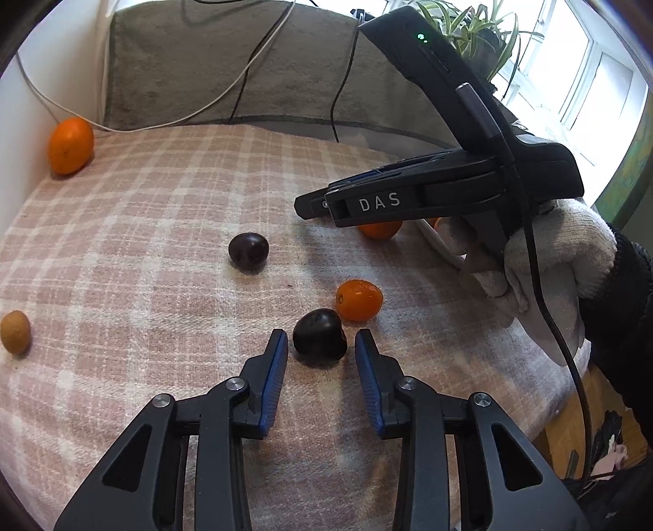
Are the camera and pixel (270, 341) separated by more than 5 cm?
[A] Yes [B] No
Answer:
[A]
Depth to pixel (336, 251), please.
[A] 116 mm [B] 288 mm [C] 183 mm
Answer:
[C]
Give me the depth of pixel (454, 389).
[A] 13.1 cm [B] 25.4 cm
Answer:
[A]
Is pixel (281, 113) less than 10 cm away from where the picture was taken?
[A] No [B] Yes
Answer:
[A]
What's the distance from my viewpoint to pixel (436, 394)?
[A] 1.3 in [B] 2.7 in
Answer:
[B]
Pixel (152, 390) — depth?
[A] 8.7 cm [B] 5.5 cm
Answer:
[A]
